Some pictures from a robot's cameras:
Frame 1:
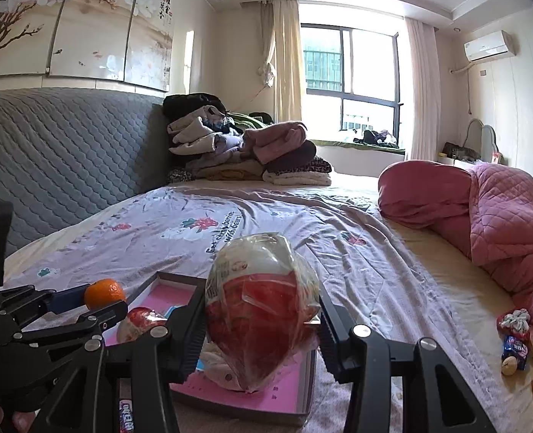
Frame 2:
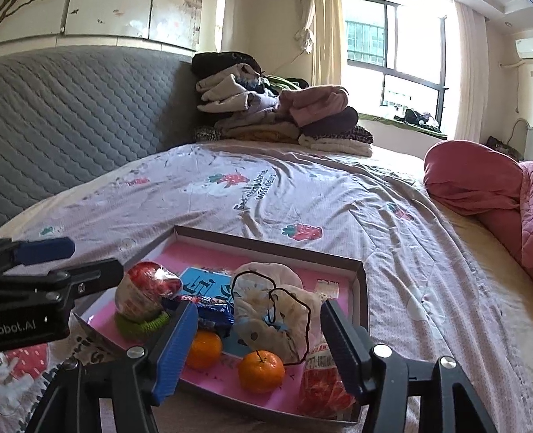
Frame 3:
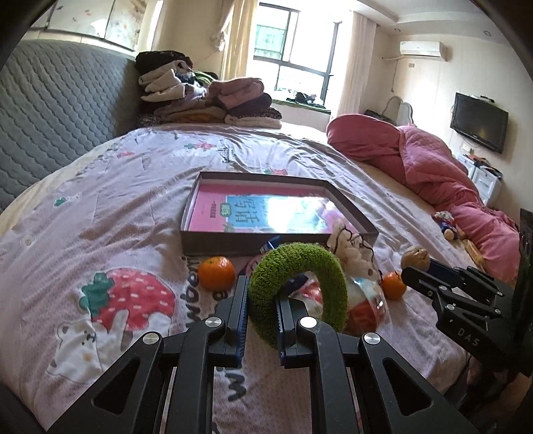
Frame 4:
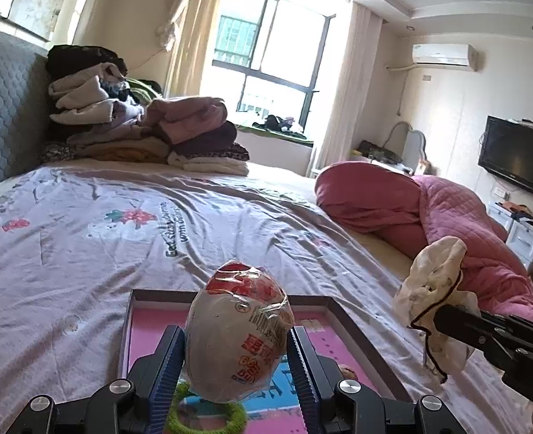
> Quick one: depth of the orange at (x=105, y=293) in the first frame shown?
16 centimetres
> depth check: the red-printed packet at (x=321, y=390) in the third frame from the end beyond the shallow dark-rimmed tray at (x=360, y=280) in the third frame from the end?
no
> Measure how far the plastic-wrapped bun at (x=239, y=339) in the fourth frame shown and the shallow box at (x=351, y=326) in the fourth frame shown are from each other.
32 centimetres
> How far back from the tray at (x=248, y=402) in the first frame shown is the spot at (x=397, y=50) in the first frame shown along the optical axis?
238 centimetres
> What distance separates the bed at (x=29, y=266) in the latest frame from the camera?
31 centimetres
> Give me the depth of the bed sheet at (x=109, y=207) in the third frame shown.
30 centimetres
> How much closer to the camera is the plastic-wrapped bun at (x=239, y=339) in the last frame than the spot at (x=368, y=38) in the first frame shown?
253 centimetres
